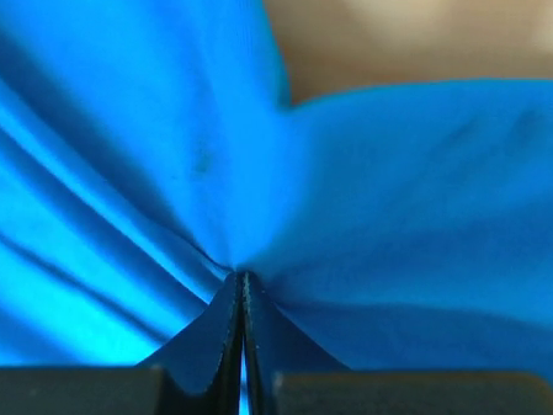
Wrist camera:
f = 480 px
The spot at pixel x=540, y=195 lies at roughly 10.4 cm from the camera.
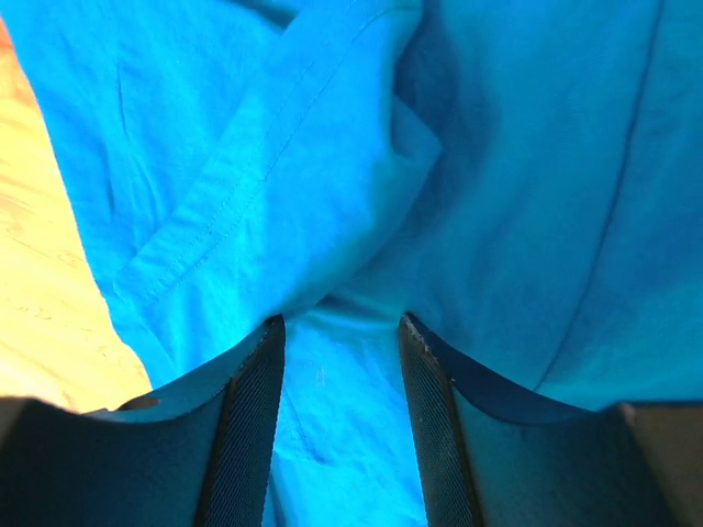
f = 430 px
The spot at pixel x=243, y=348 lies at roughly 10.6 cm from the camera.
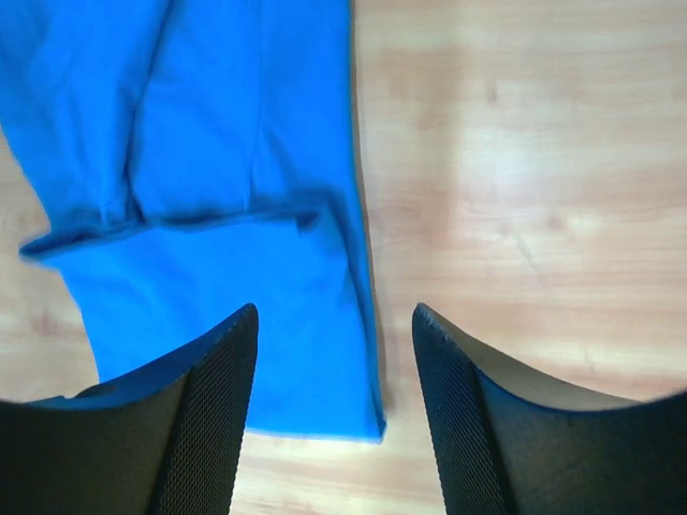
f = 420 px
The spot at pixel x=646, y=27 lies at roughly 19.6 cm from the camera.
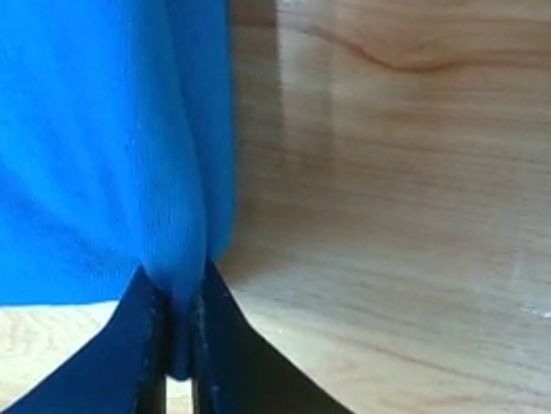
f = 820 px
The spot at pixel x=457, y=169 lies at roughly 11.9 cm from the camera.
